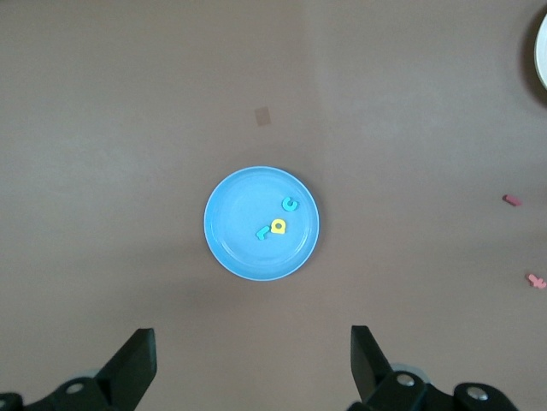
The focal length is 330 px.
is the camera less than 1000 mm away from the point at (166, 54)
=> Yep
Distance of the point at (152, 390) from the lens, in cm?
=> That's 63.4 cm.
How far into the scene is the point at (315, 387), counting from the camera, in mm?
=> Its depth is about 613 mm.
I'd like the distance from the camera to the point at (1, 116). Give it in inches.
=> Roughly 23.4 in.
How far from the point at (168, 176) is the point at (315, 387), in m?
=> I get 0.471 m.
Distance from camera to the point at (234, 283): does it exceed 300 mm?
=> Yep
